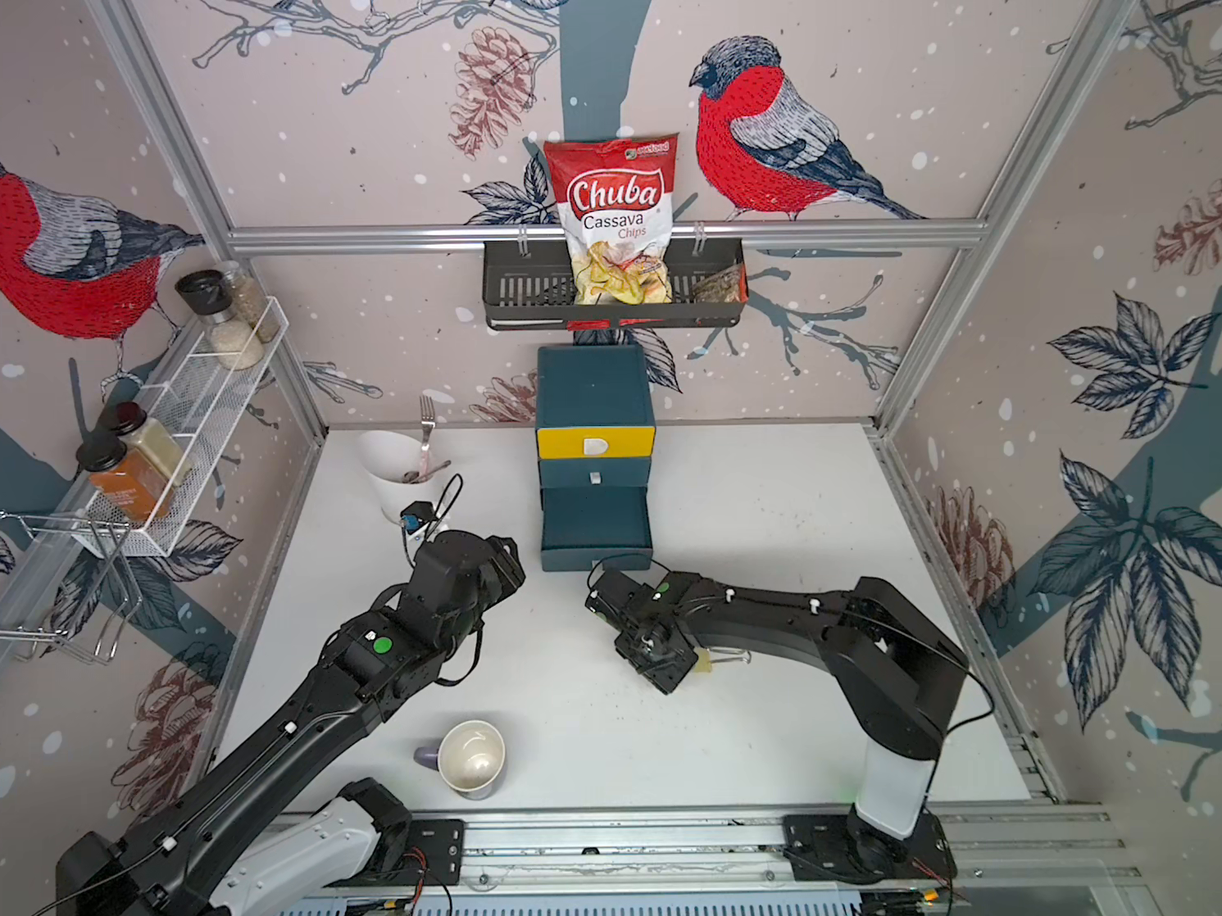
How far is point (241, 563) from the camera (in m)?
1.012
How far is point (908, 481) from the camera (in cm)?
118.8
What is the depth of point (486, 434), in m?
1.243
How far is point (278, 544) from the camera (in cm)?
111.6
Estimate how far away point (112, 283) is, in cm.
75.6
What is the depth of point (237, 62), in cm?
78.4
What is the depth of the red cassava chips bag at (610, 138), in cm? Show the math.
Physical span ≈ 18.7 cm
Opposite edges: (541, 145), (678, 131)
Span in pixels = √((678 − 541)² + (145 − 131)²) = 138 px
Focal length ≈ 600 px
Depth = focal length × physical span ÷ span in pixels = 600 × 18.7 ÷ 138 = 81.3 cm
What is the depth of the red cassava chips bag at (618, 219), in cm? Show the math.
Physical span ≈ 16.2 cm
Opposite edges: (561, 219), (675, 219)
Span in pixels = 675 − 561 = 114 px
Depth = focal length × physical span ÷ span in pixels = 600 × 16.2 ÷ 114 = 85.3 cm
